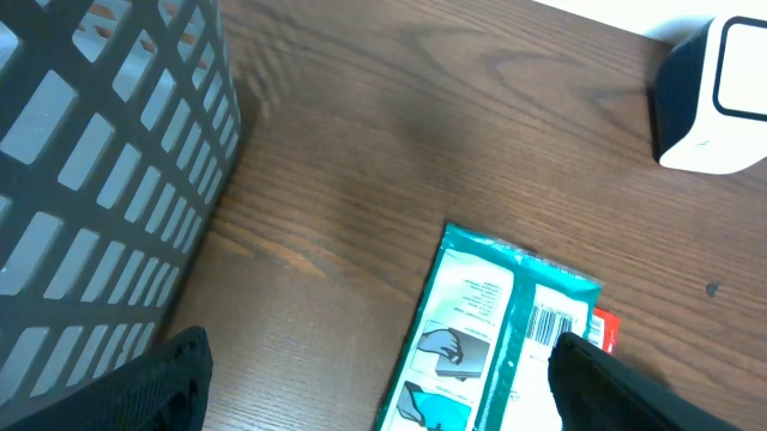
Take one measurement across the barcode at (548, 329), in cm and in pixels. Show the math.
Real size ≈ 2.8 cm
Edges: (543, 344), (555, 310)
Size in the image = √((555 − 543)² + (344 − 310)²) = 36 px
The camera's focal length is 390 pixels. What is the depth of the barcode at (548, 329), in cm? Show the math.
Depth = focal length × real size ÷ size in the image = 390 × 2.8 ÷ 36 = 30.3 cm
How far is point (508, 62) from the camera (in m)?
0.396
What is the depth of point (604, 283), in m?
0.339
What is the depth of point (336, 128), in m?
0.350
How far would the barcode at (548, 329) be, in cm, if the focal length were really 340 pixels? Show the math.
Depth = focal length × real size ÷ size in the image = 340 × 2.8 ÷ 36 = 26.4 cm
